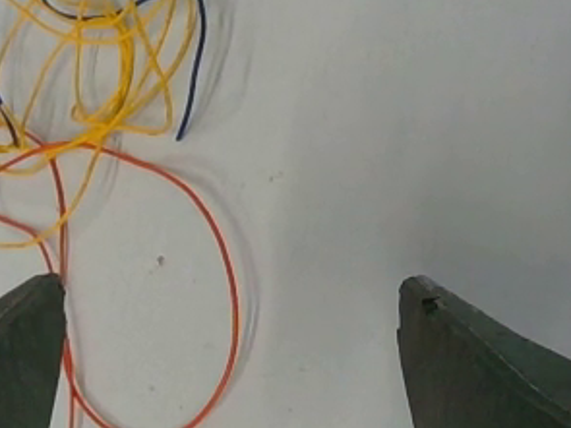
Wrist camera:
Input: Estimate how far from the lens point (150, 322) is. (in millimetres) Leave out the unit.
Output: 277
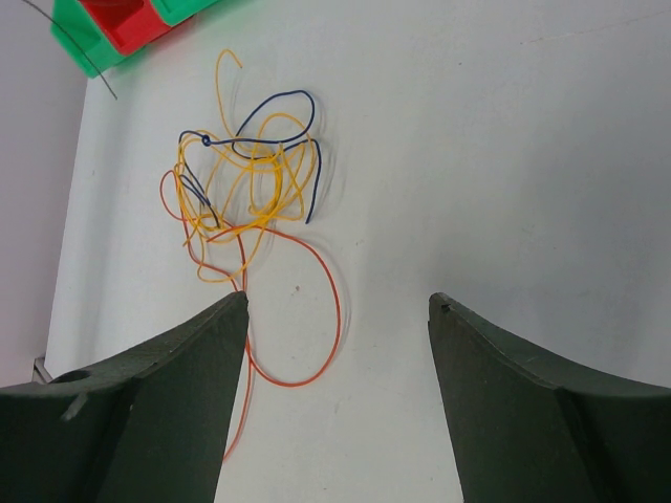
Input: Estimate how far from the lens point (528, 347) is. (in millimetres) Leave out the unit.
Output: 93
